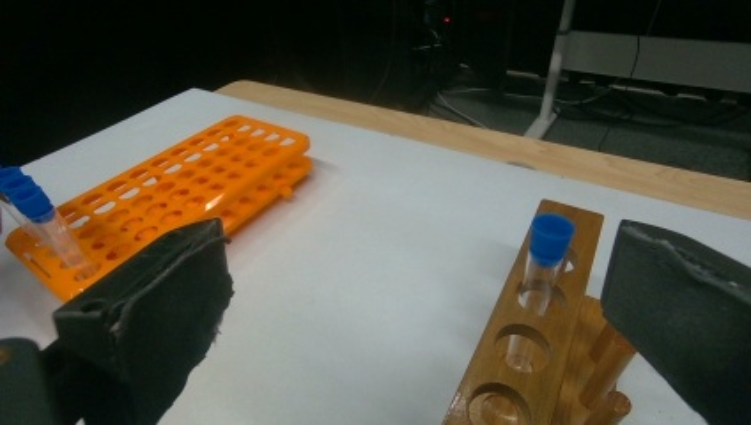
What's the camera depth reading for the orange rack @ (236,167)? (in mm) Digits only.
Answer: 360
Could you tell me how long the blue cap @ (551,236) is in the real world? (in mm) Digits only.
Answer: 22
